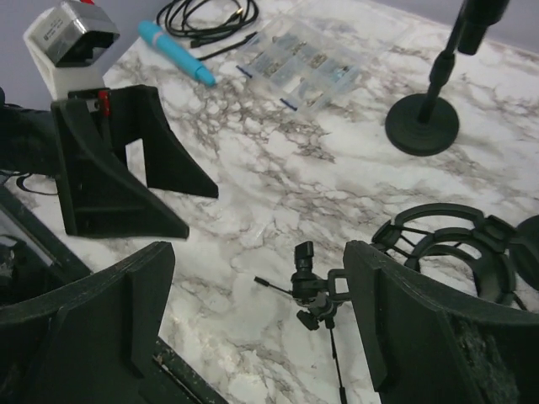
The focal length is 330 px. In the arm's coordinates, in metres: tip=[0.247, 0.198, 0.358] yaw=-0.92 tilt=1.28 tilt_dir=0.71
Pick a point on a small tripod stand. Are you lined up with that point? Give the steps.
Small tripod stand: pixel (315, 294)
Going straight down, the gripper lands at: (316, 311)
Offset right in the image ≈ 0.020 m
Offset up in the image ≈ -0.014 m (measured parallel to the ground, though from here the point appears above the landing spot)
Image right, in the arm's axes = (cos(yaw), sin(yaw)) = (cos(-0.92), sin(-0.92)) = (0.606, -0.796)
Image up, in the arm's axes = (-sin(yaw), cos(yaw)) = (0.796, 0.606)
Move = offset right * image right + offset up * image up = 0.020 * (0.606, -0.796) + (-0.014) * (0.796, 0.606) = (0.001, -0.024) m
New position = tip + move = (0.247, 0.198) + (0.001, -0.024) = (0.248, 0.174) m
Distance to move = sqrt(0.001^2 + (-0.024)^2) = 0.024 m
Lined up (within 0.02 m)? 0.024 >= 0.02, so no
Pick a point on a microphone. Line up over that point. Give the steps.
Microphone: pixel (480, 14)
Going straight down, the gripper lands at: (316, 311)
Offset right in the image ≈ 0.169 m
Offset up in the image ≈ 0.208 m
Image right, in the arm's axes = (cos(yaw), sin(yaw)) = (cos(-0.92), sin(-0.92)) = (0.606, -0.796)
Image up, in the arm's axes = (-sin(yaw), cos(yaw)) = (0.796, 0.606)
Move = offset right * image right + offset up * image up = 0.169 * (0.606, -0.796) + 0.208 * (0.796, 0.606) = (0.268, -0.008) m
New position = tip + move = (0.247, 0.198) + (0.268, -0.008) = (0.515, 0.190) m
Distance to move = sqrt(0.268^2 + (-0.008)^2) = 0.268 m
Lined up before moving (within 0.02 m)? 0.268 >= 0.02, so no
